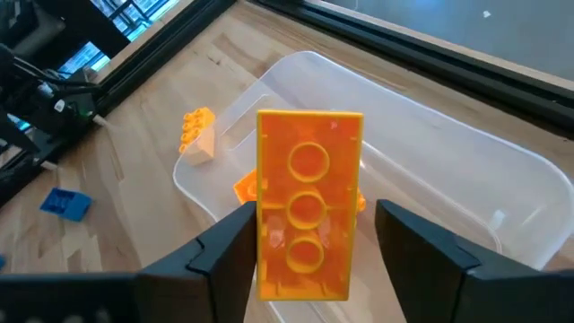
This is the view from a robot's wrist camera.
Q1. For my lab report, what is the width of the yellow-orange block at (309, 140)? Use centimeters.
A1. Just about 3.1 cm.

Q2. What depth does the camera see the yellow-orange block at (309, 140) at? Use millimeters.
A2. 90 mm or so.

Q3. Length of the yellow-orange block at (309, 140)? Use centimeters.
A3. Approximately 5.9 cm.

